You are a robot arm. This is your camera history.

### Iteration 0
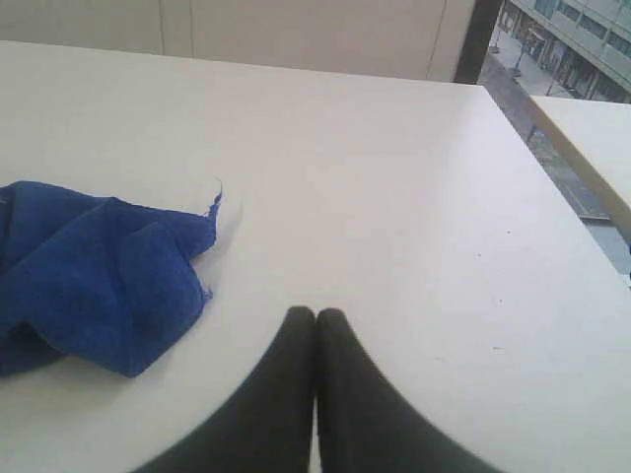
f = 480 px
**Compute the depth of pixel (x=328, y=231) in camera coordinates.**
Around 409 mm.


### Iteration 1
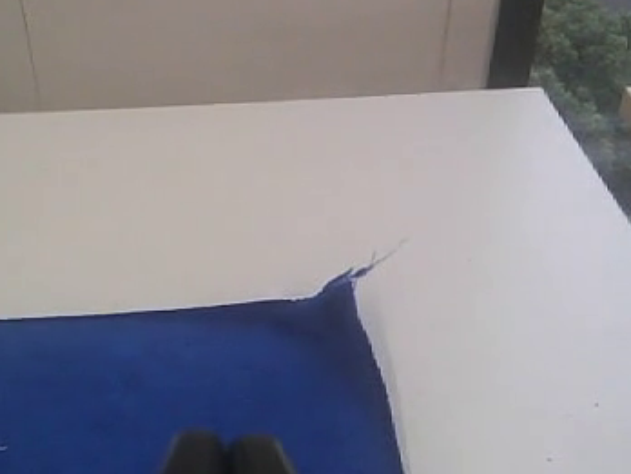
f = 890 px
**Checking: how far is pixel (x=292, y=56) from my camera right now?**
1157 mm or so.

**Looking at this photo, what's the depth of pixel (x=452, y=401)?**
It's roughly 487 mm from the lens.

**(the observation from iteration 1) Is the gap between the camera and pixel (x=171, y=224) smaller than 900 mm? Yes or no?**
yes

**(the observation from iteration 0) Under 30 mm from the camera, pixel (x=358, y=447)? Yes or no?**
no

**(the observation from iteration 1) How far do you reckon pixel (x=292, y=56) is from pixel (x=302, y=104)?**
Around 417 mm, point to point.

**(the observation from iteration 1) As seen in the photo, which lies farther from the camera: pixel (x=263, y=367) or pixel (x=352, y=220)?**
That's pixel (x=352, y=220).

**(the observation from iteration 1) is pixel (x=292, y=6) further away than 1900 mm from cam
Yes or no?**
no

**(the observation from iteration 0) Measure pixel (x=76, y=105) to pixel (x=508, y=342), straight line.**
Approximately 503 mm.

